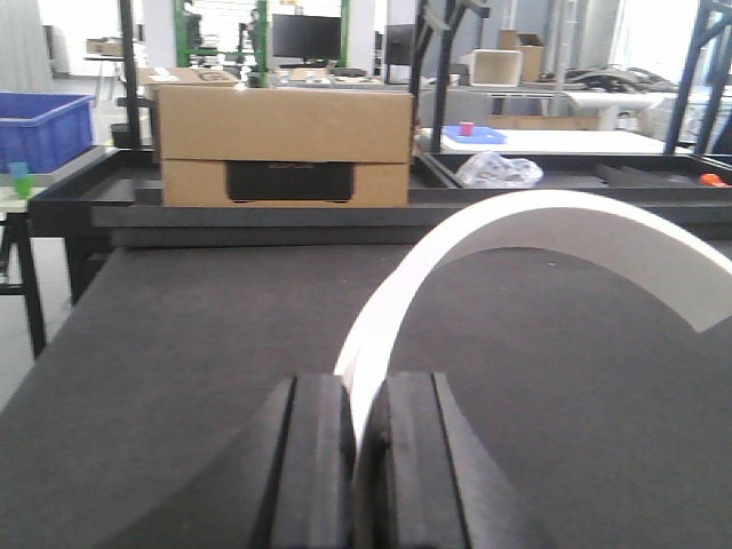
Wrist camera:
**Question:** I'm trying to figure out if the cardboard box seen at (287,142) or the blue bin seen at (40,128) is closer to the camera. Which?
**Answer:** the cardboard box

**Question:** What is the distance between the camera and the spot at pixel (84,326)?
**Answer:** 79 centimetres

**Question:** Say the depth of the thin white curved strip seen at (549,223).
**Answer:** 17 centimetres

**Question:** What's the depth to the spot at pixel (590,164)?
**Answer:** 217 centimetres

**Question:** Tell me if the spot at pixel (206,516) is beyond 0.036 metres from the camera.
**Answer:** yes

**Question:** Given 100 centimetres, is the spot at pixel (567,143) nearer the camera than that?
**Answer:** no

